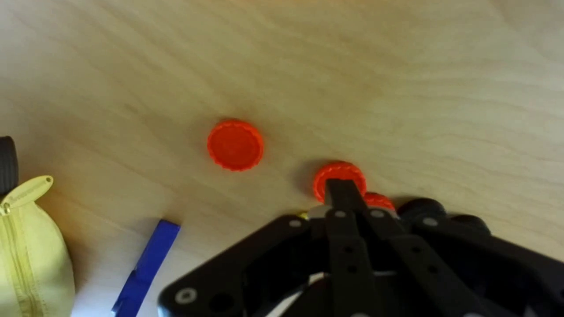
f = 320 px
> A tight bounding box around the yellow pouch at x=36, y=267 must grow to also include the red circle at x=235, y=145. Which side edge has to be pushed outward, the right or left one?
right
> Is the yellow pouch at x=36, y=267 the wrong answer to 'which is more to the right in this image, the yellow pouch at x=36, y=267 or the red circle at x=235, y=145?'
yes
